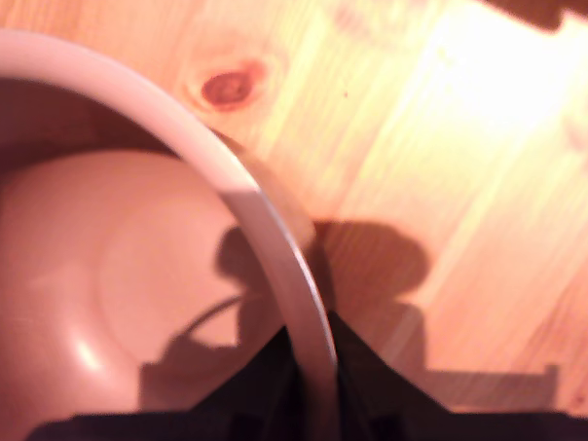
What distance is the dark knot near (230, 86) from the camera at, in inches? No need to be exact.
8

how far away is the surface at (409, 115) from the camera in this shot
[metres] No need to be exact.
0.19

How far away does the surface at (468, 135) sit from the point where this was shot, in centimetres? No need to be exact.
18

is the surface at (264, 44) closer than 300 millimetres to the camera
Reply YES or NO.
YES.

